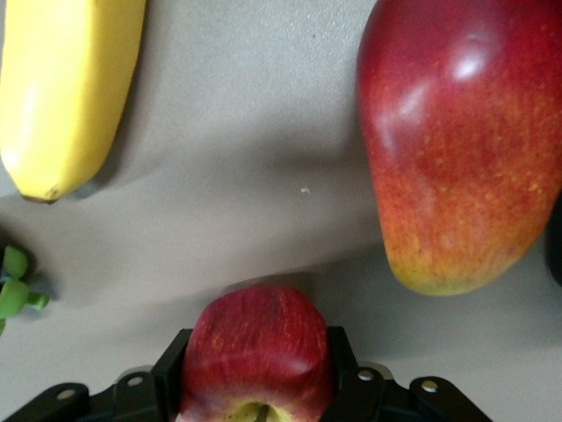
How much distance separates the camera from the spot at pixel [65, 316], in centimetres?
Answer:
Its depth is about 19.3 centimeters.
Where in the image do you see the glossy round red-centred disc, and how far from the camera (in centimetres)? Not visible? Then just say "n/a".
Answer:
n/a
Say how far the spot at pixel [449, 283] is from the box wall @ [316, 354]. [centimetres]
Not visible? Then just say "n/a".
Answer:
n/a
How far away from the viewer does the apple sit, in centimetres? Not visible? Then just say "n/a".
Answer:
12.0 centimeters, roughly.
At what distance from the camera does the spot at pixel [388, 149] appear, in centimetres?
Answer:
It's 10.9 centimeters away.
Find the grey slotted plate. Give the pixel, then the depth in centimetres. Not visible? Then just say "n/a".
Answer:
n/a
